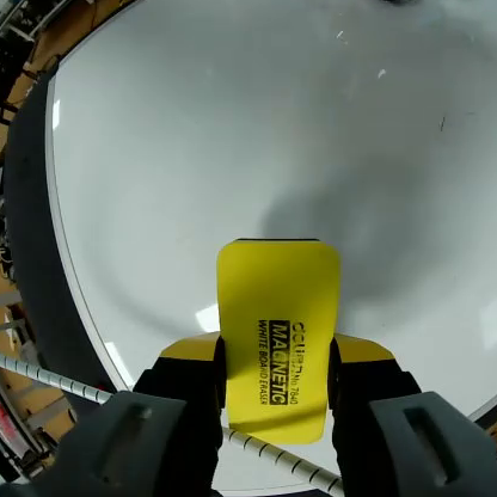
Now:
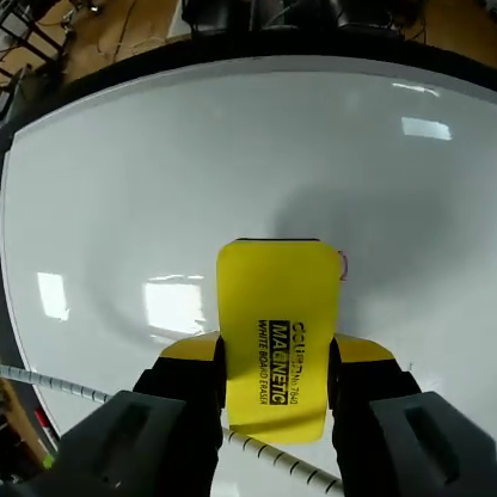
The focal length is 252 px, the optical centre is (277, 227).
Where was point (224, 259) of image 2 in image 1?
moved
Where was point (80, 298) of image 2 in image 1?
[174, 74]
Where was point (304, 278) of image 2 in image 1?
moved
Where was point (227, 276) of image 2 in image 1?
moved
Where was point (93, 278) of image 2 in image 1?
[191, 49]
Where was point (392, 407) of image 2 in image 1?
on the gripper
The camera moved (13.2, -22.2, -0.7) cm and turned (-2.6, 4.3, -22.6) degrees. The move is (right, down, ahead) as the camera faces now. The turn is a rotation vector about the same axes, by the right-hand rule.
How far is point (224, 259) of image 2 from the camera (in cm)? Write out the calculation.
Same point in image 1: it moved, so can't triangulate
Estimated depth ≈ 9.1 cm
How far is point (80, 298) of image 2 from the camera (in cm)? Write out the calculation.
Same point in image 1: (174, 74)
Lens distortion: too large to triangulate
Estimated depth ≈ 16.4 cm
